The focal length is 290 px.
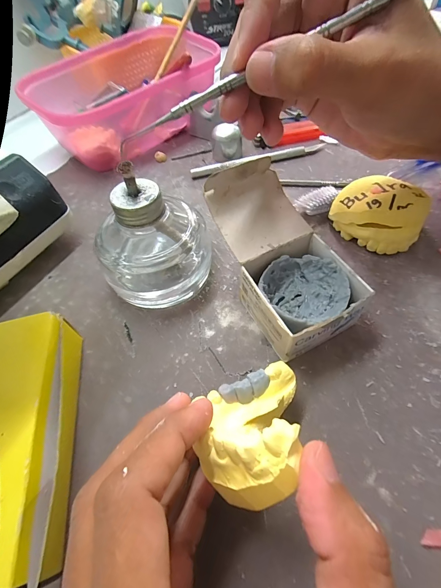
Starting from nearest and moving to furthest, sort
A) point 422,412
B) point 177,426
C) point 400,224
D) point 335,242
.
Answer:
1. point 177,426
2. point 422,412
3. point 400,224
4. point 335,242

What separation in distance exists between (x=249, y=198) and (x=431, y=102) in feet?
0.323

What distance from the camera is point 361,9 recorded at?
0.396 ft

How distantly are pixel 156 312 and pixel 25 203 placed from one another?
11.7 centimetres

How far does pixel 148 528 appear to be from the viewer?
73 mm

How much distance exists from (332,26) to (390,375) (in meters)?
0.172

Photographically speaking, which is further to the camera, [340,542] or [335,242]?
[335,242]

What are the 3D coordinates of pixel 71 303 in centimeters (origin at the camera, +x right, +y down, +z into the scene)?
(-10.7, 0.7, 20.9)

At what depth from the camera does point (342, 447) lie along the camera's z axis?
14.5 cm

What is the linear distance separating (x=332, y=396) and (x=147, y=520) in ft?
0.384

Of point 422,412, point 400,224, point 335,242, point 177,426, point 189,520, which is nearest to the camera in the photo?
point 177,426

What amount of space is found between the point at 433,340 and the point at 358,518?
13.4 centimetres

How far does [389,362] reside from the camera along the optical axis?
16.8 centimetres

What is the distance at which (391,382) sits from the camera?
162mm

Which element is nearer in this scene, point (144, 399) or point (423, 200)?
point (144, 399)

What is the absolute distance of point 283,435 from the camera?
0.092 m

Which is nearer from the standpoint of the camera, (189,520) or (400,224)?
(189,520)

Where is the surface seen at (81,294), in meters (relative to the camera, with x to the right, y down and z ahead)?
(-0.102, 0.001, 0.212)

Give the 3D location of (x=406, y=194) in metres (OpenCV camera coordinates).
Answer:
(0.127, -0.068, 0.199)

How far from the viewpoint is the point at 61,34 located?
35.9 cm

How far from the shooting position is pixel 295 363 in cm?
17.1

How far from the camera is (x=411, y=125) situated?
143 mm

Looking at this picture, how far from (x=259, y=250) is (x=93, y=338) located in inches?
4.78
